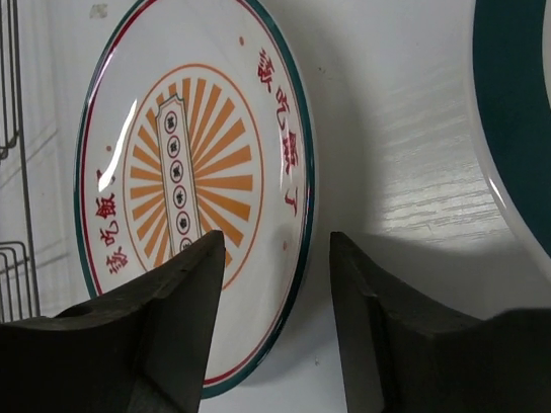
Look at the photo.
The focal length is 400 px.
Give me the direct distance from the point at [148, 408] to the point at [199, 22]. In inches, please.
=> 6.6 inches
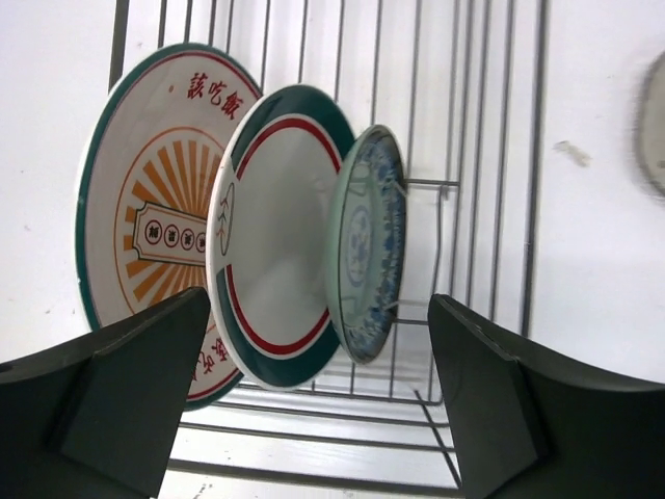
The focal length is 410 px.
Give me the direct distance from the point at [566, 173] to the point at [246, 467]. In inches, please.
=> 14.3 inches
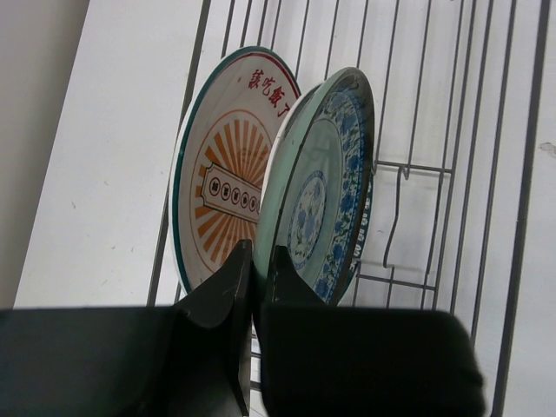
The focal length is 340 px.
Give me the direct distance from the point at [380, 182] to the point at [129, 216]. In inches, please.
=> 11.0 inches
